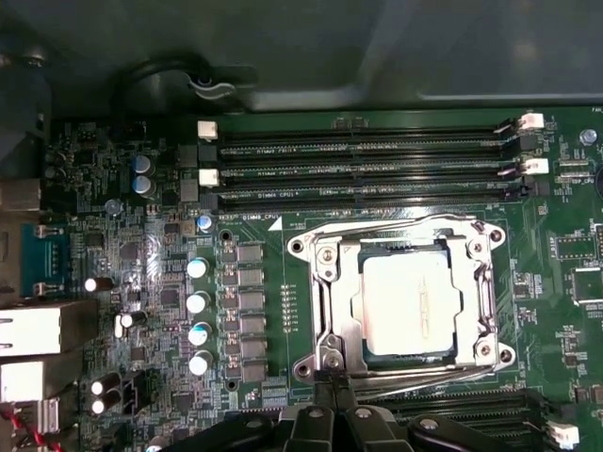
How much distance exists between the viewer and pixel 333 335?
0.17 metres

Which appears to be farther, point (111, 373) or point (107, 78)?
point (111, 373)

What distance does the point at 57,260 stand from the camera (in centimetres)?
16.0

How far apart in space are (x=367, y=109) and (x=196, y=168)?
8.5cm

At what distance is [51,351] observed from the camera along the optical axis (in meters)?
0.13

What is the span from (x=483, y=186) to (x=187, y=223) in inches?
5.43

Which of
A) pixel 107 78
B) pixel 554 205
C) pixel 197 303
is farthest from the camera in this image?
pixel 554 205

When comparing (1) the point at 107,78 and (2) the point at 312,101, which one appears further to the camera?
(2) the point at 312,101

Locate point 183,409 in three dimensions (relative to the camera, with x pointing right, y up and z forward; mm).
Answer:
(-51, -78, 162)

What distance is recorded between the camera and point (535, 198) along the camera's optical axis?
179 mm

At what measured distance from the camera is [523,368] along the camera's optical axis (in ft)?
0.57

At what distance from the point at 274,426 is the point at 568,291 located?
0.15 m

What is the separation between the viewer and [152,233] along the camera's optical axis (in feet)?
0.55

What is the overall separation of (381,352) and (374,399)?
0.02m

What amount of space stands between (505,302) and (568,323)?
0.03m

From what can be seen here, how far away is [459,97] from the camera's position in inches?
6.78

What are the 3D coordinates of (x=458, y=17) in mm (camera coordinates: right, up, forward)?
(49, 66, 115)

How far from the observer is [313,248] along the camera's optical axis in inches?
6.62

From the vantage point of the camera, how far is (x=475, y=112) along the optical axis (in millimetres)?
177

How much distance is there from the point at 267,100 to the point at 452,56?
7.9 centimetres

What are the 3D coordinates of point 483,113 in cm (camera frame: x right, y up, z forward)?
(8.8, 5.6, 17.7)

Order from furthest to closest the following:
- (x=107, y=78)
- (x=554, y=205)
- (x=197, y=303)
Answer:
(x=554, y=205) → (x=197, y=303) → (x=107, y=78)

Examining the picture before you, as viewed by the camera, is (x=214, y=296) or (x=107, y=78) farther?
(x=214, y=296)
